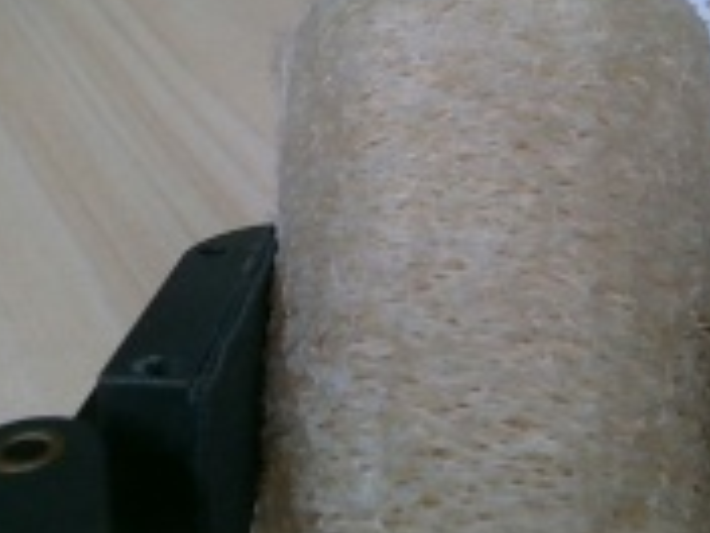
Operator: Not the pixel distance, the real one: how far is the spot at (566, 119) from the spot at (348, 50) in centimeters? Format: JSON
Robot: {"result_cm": 1.9}
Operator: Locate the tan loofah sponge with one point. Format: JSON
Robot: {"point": [498, 349]}
